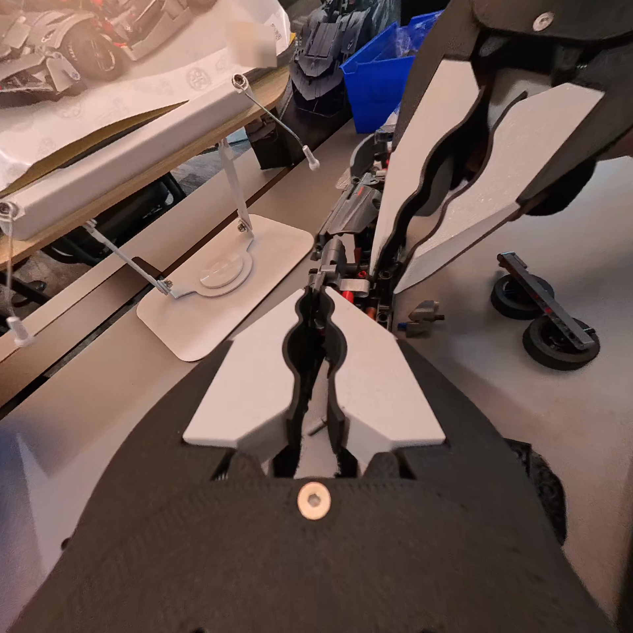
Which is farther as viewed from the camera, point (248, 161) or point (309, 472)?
point (248, 161)

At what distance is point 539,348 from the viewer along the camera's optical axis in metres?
0.20

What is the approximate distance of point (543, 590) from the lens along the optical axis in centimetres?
3.9

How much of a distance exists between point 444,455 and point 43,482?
368 millimetres

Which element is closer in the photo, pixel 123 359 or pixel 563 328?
pixel 563 328

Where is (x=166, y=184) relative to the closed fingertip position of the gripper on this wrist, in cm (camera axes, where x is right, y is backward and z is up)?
(-64.1, -98.4, 55.1)

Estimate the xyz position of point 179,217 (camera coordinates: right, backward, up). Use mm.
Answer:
(-255, -494, 185)

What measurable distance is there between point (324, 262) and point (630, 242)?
0.990 feet

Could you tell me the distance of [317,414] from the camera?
22.7 centimetres

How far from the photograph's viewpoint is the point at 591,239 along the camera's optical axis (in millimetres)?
256

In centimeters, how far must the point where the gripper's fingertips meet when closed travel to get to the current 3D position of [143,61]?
22.2

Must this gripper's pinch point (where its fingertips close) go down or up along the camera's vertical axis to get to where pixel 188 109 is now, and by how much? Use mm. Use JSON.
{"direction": "up", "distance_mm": 143}

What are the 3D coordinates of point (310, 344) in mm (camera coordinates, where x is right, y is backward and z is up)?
(-3, -134, -14)

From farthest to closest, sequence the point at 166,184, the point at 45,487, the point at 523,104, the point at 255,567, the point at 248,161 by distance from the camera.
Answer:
the point at 166,184 → the point at 248,161 → the point at 45,487 → the point at 523,104 → the point at 255,567

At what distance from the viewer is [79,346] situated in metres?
0.36

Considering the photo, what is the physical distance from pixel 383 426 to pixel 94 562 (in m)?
0.06

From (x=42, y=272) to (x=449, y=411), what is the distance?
9.541 ft

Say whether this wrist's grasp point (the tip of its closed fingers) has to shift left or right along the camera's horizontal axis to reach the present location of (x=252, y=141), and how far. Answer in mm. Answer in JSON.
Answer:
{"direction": "left", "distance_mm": 115}

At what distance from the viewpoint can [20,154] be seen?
6.59 inches

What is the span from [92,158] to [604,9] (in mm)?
269

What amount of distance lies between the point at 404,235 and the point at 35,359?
1.614 feet

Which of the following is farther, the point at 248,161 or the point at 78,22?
the point at 248,161

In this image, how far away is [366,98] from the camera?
0.44 m

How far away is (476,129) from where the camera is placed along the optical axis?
0.13m

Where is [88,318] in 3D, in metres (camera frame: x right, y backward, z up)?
(-0.329, -0.384, -0.004)

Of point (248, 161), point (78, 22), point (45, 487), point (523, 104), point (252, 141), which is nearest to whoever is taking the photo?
point (523, 104)

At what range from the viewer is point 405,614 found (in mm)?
37
